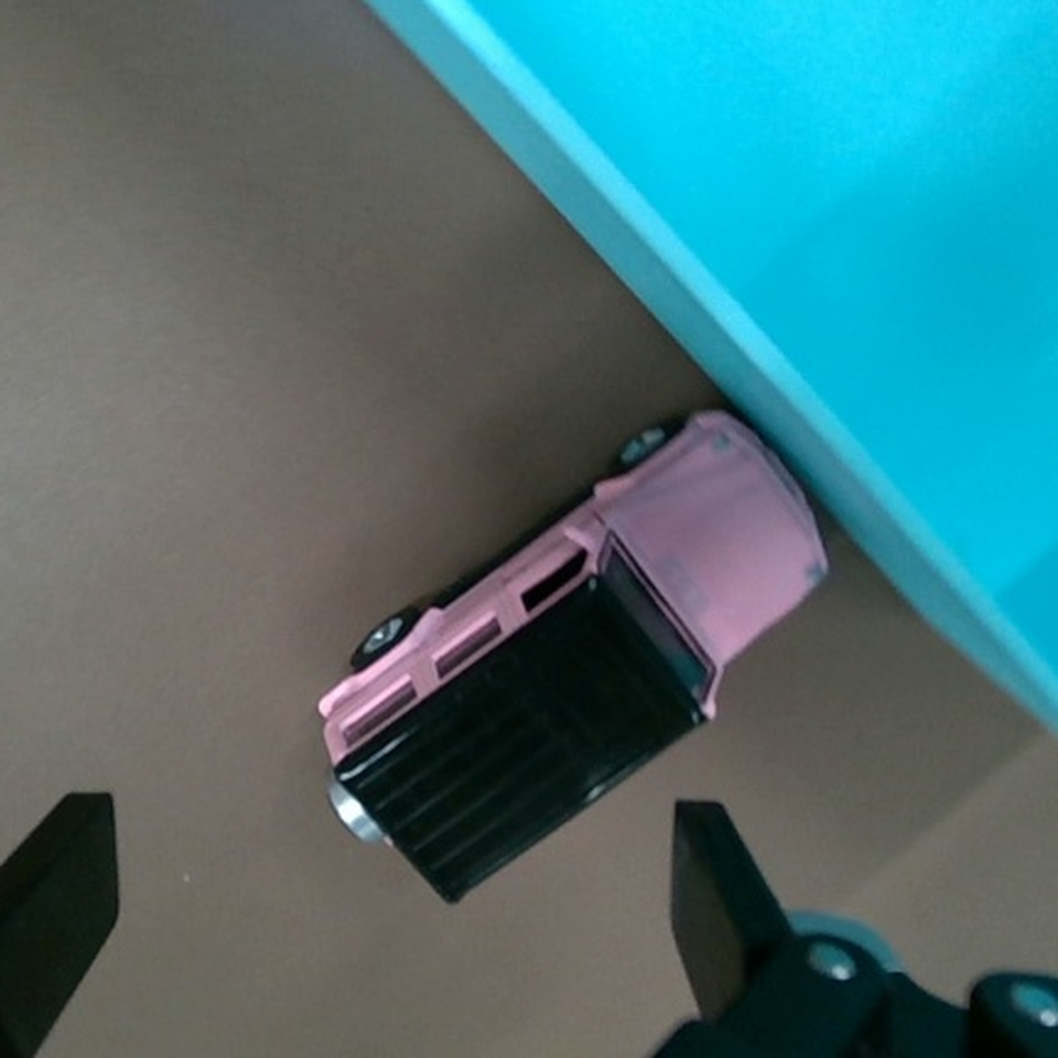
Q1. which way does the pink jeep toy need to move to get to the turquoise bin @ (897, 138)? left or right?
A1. right

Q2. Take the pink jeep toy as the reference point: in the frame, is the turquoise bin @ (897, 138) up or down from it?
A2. up

